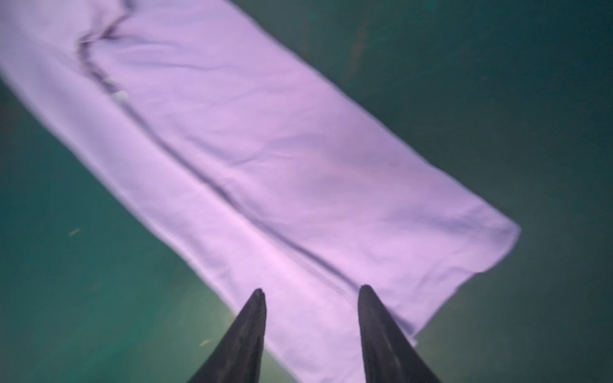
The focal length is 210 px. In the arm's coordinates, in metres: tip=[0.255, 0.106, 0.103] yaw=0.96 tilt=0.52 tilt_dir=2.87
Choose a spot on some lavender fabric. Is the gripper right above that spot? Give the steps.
Lavender fabric: pixel (262, 174)
Going straight down, the gripper lands at: (325, 242)
Gap right in the image: about -0.057 m
Gap up in the image: about 0.055 m
Image right, in the arm's axes = (cos(yaw), sin(yaw)) = (cos(0.96), sin(0.96)) = (0.574, 0.819)
Image up, in the arm's axes = (-sin(yaw), cos(yaw)) = (-0.819, 0.574)
Move = gap right * image right + gap up * image up = -0.057 * (0.574, 0.819) + 0.055 * (-0.819, 0.574) = (-0.078, -0.015) m
Target = tip + move = (0.255, 0.106) + (-0.078, -0.015) = (0.177, 0.091) m
Length of the move = sqrt((-0.078)^2 + (-0.015)^2) = 0.079 m
Lined up (within 0.02 m)? 0.079 >= 0.02, so no
